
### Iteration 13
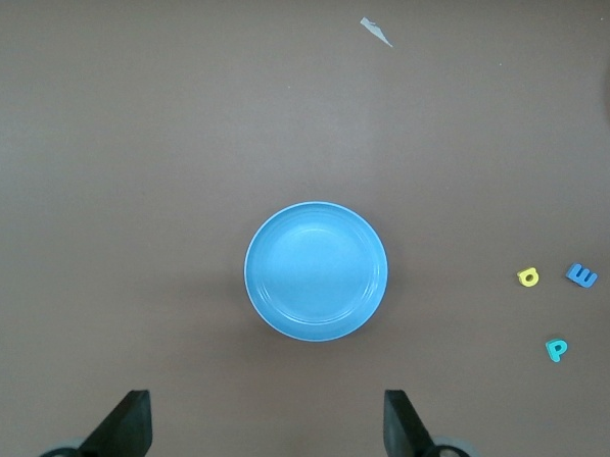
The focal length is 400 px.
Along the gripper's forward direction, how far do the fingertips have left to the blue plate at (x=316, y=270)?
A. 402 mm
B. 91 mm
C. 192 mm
A

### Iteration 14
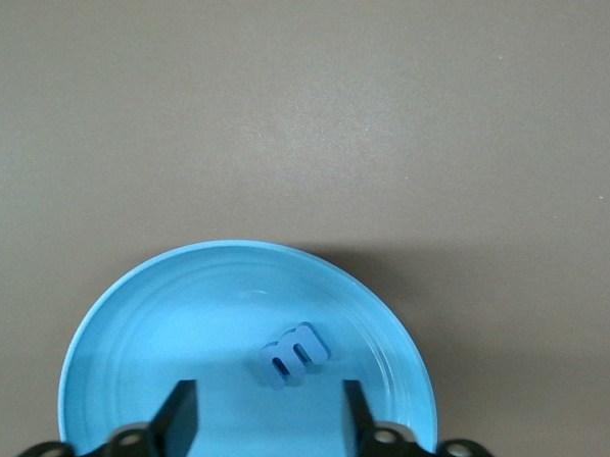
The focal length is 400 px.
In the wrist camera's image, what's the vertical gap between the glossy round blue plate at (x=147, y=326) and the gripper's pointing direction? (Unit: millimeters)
Up by 15 mm.
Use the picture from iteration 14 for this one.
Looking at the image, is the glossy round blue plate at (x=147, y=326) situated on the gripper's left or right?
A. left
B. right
A

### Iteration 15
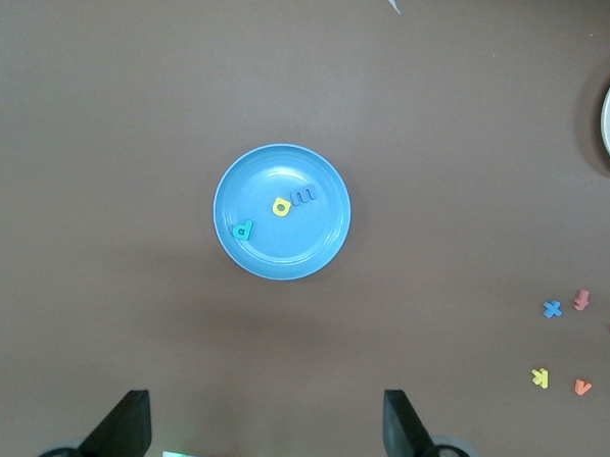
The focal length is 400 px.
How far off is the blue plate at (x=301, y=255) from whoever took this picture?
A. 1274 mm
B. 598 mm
B
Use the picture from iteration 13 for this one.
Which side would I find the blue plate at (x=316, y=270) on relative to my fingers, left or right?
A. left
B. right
B

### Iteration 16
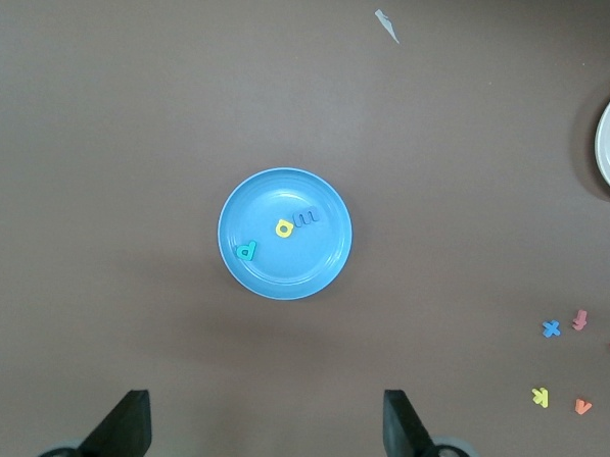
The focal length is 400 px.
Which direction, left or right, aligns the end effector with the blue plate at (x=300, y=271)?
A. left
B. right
B
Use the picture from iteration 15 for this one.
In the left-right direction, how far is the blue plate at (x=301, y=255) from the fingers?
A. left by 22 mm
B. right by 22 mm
B
